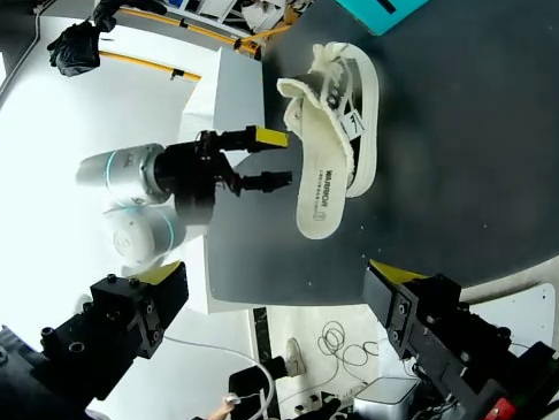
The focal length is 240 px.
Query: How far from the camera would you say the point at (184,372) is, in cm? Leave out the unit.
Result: 139.7
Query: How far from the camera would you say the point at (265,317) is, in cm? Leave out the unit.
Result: 182.6
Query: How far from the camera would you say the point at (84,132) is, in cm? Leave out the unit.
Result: 125.7
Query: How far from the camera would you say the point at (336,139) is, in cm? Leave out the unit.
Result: 32.2
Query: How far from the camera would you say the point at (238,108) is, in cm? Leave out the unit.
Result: 55.0
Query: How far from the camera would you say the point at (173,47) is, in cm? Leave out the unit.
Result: 168.7
